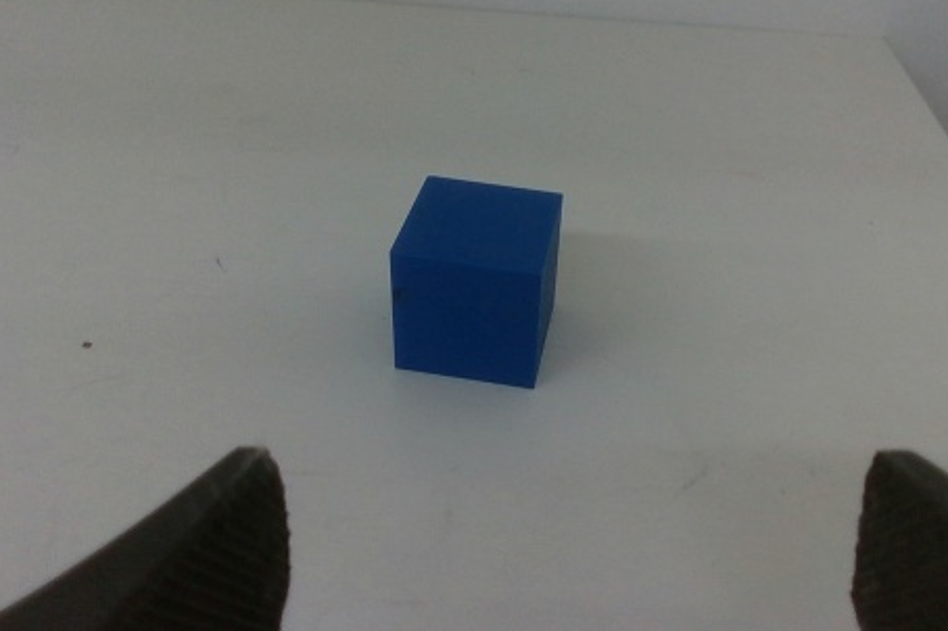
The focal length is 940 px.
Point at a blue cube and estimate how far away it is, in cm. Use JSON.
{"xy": [475, 278], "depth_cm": 29.9}
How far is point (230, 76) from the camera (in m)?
0.519
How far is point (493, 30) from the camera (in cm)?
59.5
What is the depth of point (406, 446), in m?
0.299
